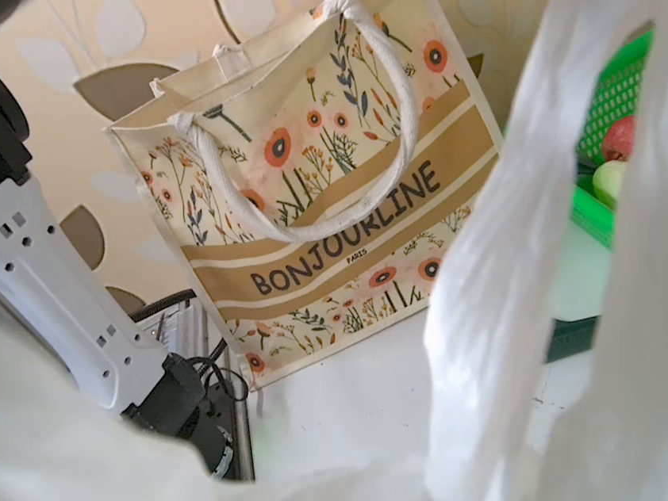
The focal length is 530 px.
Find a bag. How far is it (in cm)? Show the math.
Pixel: (312, 152)
Edge pixels: (182, 258), (477, 84)
Size in the image = √((477 - 182)² + (258 - 84)²) = 342 px
Actual size ≈ 32.4 cm
Depth = focal length × actual size / size in the image = 530 × 32.4 / 342 = 50.2 cm
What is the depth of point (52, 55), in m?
0.628
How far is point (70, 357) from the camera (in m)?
0.392
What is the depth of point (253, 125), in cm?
41.4
